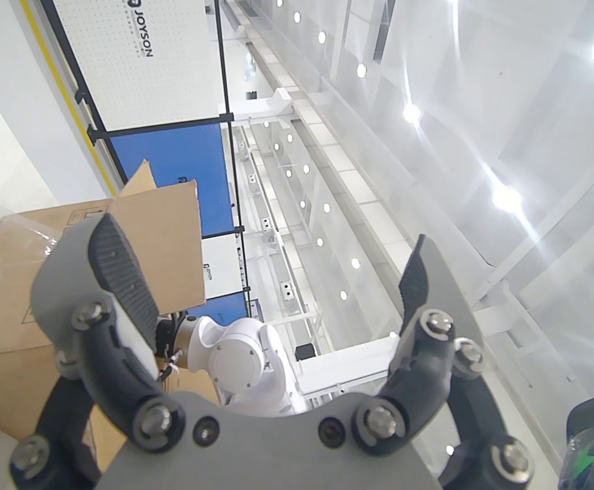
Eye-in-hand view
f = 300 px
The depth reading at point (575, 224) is 255 cm.
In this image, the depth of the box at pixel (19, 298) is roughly 28 cm.
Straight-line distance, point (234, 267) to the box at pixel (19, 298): 392 cm.
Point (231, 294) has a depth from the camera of 443 cm.
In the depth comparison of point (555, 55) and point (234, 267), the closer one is point (555, 55).
